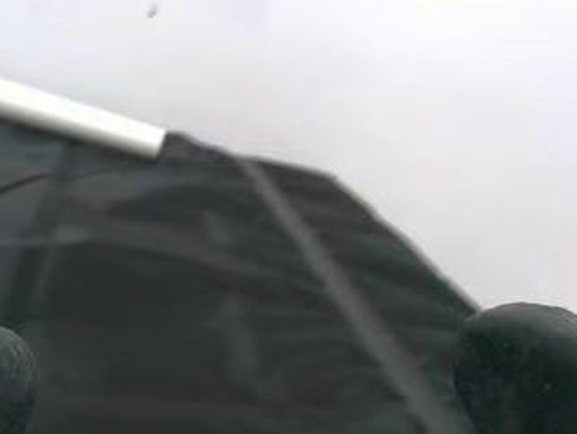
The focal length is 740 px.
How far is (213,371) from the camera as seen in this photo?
30.0 cm

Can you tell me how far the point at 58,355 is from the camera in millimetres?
272

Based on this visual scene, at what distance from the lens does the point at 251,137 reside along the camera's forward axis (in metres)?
0.67

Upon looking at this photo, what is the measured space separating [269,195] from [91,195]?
16.2 cm

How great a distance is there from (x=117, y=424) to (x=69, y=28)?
446 mm

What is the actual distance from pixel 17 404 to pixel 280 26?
593 mm

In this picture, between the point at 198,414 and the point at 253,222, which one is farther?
the point at 253,222

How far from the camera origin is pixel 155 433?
9.82 inches

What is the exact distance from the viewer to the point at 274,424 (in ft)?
0.92

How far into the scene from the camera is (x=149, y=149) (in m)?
0.57

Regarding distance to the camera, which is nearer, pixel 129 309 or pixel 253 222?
pixel 129 309

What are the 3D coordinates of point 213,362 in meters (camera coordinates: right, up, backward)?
(-0.032, -0.061, -0.307)

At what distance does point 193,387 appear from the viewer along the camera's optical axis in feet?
0.93

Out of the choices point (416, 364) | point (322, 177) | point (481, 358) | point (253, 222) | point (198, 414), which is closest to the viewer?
point (481, 358)

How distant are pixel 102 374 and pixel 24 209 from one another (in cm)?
15.5

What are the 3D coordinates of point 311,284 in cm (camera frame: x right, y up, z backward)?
(1.2, -3.8, -42.1)

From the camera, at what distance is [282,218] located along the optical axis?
0.52 m

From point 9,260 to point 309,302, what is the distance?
15.7cm

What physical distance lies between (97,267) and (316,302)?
12.0cm

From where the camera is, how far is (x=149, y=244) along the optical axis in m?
0.40

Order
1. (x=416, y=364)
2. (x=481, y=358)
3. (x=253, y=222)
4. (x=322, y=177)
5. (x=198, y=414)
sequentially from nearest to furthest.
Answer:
(x=481, y=358), (x=198, y=414), (x=416, y=364), (x=253, y=222), (x=322, y=177)

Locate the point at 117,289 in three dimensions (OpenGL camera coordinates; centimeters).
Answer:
(-8.1, -3.4, -33.7)
